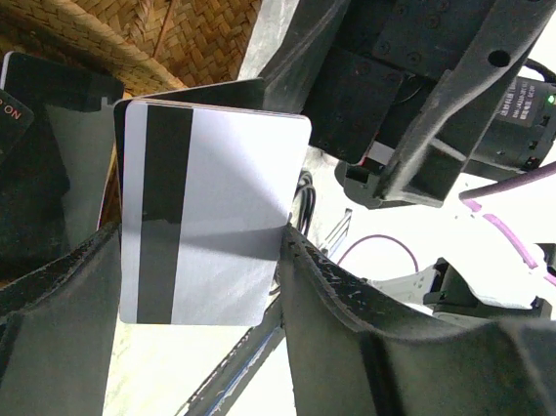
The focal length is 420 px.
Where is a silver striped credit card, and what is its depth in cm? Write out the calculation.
Position in the image: (212, 157)
Edges: (123, 211), (287, 217)
Span in pixels = sqrt((287 - 123)^2 + (217 - 211)^2) = 164 px
Real span ≈ 5.4 cm
Depth = focal length * real span / span in pixels = 420 * 5.4 / 164 = 13.8 cm
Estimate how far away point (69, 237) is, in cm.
19.0
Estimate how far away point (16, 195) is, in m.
0.16
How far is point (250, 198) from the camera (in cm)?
13.8
